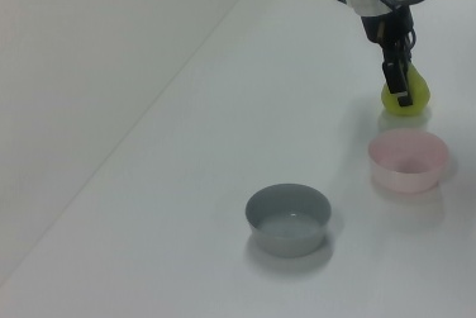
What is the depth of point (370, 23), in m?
1.178
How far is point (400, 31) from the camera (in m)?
1.177
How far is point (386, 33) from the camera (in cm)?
117.7
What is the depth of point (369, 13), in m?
1.157
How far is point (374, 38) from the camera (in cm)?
119.6
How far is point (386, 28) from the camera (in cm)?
117.2
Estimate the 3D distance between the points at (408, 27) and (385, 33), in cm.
3.7
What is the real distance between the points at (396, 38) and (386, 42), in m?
0.016
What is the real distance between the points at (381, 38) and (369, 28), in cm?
2.5
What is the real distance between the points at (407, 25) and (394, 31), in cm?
2.2
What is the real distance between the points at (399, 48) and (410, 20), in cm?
4.6
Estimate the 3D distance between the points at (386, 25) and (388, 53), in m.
0.049
